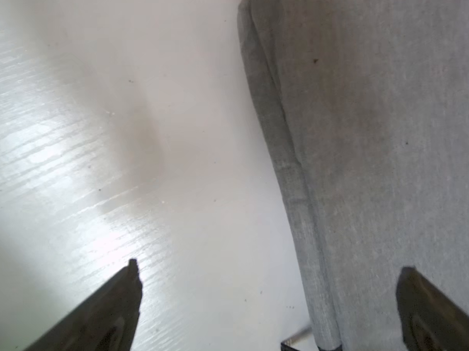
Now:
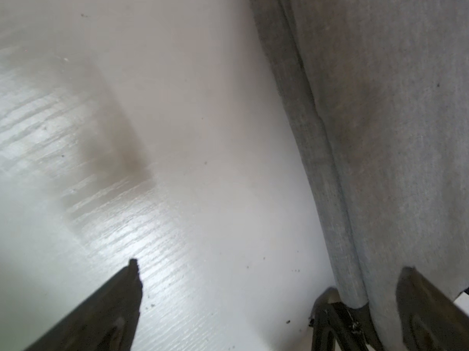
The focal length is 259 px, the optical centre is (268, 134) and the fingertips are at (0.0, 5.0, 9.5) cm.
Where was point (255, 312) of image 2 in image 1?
[249, 347]
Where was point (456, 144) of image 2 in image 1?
[427, 197]
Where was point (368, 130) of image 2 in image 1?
[341, 177]
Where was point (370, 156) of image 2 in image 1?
[343, 200]
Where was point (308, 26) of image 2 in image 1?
[290, 89]
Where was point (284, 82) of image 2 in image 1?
[269, 130]
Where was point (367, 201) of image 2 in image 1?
[340, 242]
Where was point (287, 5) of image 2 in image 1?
[274, 71]
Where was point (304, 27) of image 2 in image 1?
[287, 89]
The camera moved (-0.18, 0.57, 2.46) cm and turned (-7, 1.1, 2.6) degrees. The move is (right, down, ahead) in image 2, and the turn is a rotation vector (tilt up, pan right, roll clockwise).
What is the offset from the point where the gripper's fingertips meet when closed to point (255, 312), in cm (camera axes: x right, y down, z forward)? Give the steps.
Match in image 1: (249, 347)
Lens distortion: small, but non-square pixels can throw off triangulation
Estimated depth ≈ 17.4 cm
Right of the camera ≈ -0.9 cm
Down from the camera ≈ 11.2 cm
Offset = (right, down, depth) - fingertips = (-0.9, 11.2, 17.4) - (0.0, 5.0, 9.5) = (-0.9, 6.2, 7.9) cm
Between the fingers? no
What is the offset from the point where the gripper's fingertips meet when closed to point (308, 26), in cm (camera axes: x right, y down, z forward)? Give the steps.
Match in image 1: (290, 89)
Lens distortion: small, but non-square pixels can throw off triangulation
Estimated depth ≈ 10.7 cm
Right of the camera ≈ 1.6 cm
Down from the camera ≈ -4.2 cm
Offset = (right, down, depth) - fingertips = (1.6, -4.2, 10.7) - (0.0, 5.0, 9.5) = (1.6, -9.2, 1.2) cm
Between the fingers? no
